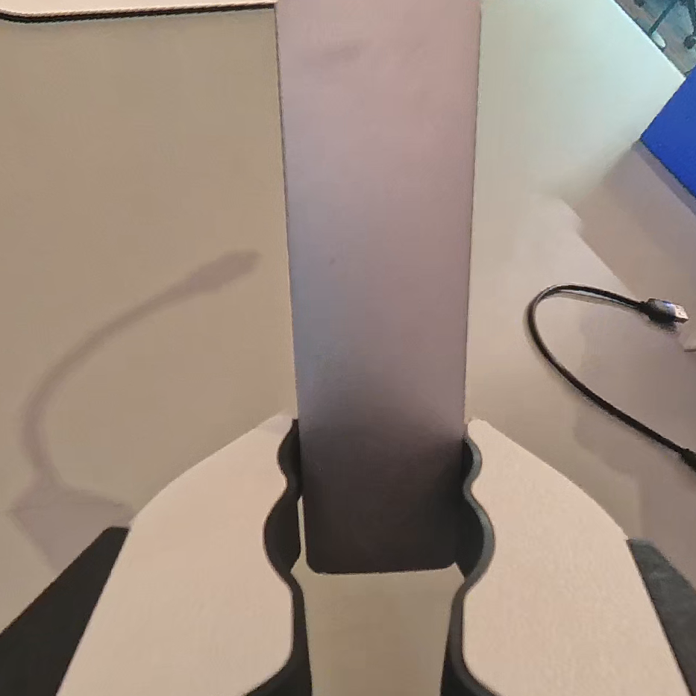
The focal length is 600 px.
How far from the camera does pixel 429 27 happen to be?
0.348ft

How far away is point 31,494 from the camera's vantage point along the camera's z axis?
0.561 ft

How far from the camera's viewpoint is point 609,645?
0.067 metres

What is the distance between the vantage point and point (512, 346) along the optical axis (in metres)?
0.308

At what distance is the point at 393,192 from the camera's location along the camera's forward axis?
109 mm

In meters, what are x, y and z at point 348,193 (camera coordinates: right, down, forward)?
(0.001, -0.024, 0.109)

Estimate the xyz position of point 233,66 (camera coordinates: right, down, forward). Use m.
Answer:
(-0.054, -0.132, 0.342)

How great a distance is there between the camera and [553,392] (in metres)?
0.301

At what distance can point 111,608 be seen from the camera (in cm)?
7.5

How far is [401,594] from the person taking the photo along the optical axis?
0.197 metres

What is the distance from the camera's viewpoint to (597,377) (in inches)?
12.80
